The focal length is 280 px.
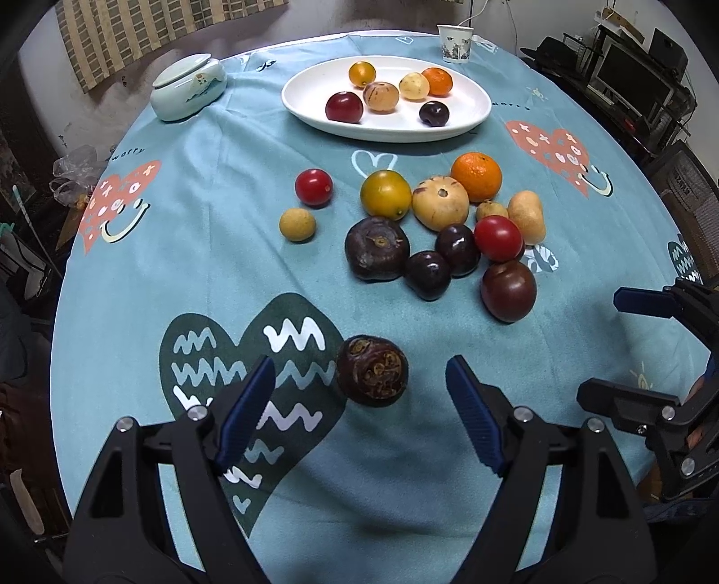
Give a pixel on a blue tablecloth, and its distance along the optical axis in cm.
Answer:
(135, 278), 18.6 cm

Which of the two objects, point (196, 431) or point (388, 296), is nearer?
point (196, 431)

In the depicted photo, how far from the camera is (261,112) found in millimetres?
288

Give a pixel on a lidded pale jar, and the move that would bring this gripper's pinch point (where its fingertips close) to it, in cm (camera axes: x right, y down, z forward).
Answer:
[187, 88], offset (-25.2, -32.3, 13.7)

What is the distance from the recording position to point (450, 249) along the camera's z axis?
0.172 metres

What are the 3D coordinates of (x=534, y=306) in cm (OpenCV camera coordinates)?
(13.0, 1.6, 17.5)

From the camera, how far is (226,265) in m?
0.190

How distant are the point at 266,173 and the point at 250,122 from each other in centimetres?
10.8

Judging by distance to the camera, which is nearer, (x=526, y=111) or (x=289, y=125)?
(x=289, y=125)

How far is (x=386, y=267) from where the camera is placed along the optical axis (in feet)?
0.572

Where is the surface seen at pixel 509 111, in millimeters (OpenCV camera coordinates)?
(215, -248, 295)

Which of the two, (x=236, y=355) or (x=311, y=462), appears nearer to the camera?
(x=311, y=462)

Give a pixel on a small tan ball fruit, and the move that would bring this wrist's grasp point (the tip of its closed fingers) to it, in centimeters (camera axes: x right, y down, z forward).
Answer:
(297, 224), offset (-4.4, -7.7, 5.9)

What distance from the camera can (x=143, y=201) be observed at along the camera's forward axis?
0.226m

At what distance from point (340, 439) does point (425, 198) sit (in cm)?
16.8

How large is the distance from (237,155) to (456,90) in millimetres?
296

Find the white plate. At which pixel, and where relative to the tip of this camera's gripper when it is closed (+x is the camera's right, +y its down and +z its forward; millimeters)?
[310, 106], offset (-59, -250, 149)

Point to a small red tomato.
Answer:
(313,187)

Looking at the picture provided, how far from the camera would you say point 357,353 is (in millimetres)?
146

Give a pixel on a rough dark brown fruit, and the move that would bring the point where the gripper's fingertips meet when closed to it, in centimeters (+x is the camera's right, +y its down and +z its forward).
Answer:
[372,372], offset (0.7, 1.2, 1.1)

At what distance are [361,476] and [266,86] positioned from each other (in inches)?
18.92

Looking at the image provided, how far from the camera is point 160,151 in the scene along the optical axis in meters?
0.269

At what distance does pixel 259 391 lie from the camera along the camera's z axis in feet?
0.319
